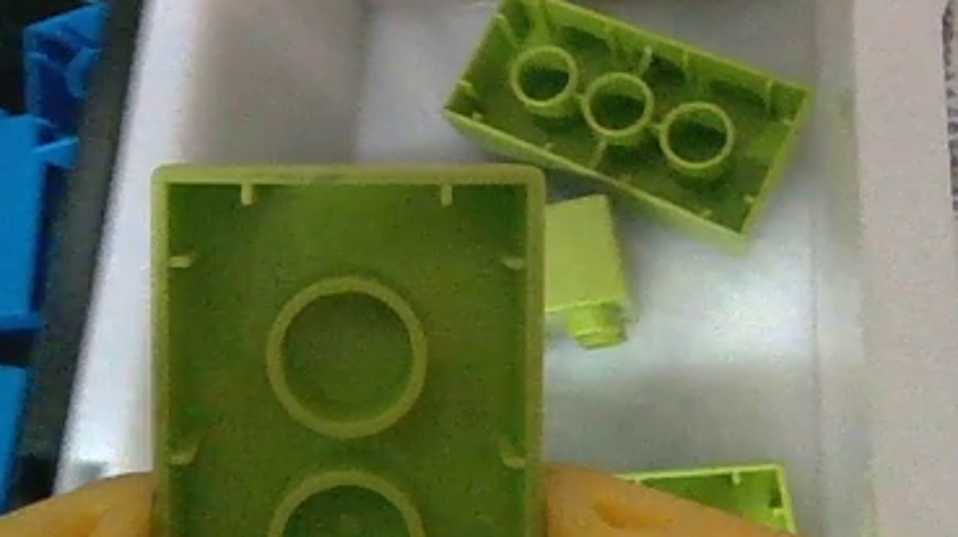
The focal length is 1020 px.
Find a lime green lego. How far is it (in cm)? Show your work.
Pixel: (349, 450)
Opposite edges: (157, 463), (541, 463)
Span in the image = 541 − 157 = 384 px
Physical span ≈ 3.1 cm
Depth = focal length × physical span ÷ span in the image = 1020 × 3.1 ÷ 384 = 8.2 cm
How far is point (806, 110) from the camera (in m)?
0.181
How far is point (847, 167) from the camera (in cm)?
13.9
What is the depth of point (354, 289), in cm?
8.2
